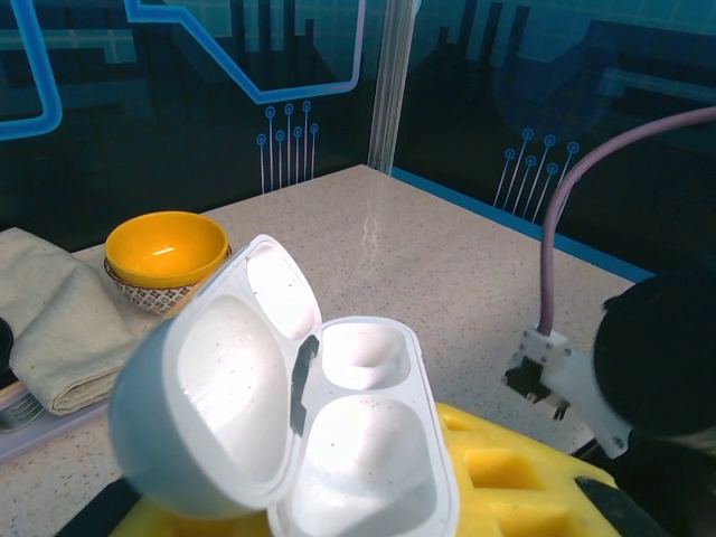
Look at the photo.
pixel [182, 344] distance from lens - 5.2 cm.
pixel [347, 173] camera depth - 81.1 cm.
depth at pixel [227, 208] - 65.1 cm.
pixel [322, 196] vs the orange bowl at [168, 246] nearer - The orange bowl at [168, 246].
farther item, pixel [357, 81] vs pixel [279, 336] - Pixel [357, 81].
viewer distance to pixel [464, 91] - 73.3 cm.
